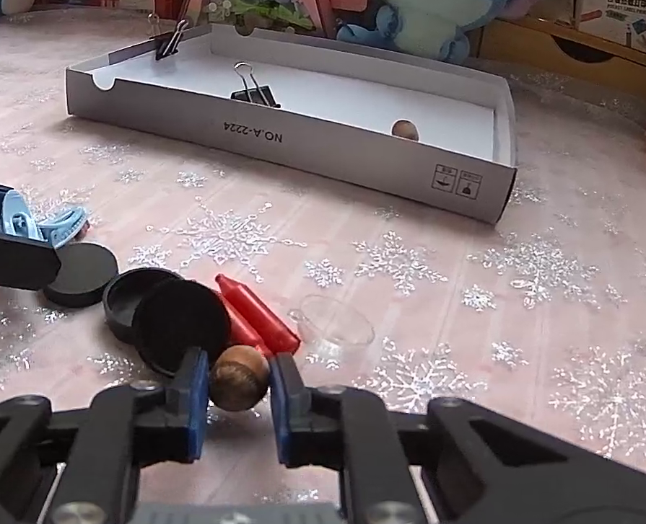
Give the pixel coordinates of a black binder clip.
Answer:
(255, 88)

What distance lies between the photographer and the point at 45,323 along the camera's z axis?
185 mm

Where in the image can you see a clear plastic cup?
(335, 326)

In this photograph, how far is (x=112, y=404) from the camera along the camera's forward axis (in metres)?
0.085

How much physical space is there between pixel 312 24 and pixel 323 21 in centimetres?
1.4

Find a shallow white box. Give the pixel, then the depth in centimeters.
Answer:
(317, 135), 29.8 centimeters

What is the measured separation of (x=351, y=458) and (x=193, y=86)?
0.402 m

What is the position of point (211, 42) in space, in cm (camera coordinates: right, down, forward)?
(-11.0, -22.6, 51.0)

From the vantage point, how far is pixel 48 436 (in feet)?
0.254

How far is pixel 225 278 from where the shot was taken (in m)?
0.209

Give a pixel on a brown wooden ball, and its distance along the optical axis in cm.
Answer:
(239,377), 13.8 cm

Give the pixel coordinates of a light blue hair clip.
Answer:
(42, 225)

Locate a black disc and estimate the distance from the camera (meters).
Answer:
(82, 272), 0.200 meters

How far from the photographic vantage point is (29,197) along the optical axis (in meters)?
0.256

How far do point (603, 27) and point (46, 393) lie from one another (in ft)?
2.026

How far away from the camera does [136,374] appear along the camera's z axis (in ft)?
0.570

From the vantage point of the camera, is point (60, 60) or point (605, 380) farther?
point (60, 60)

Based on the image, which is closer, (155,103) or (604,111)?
(155,103)

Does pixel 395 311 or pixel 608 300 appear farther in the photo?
pixel 608 300

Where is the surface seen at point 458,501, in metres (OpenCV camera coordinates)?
(0.021, 0.036, 0.073)

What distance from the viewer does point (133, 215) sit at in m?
0.253

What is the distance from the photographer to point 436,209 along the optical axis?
0.300 meters

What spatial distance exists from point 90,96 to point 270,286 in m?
0.210
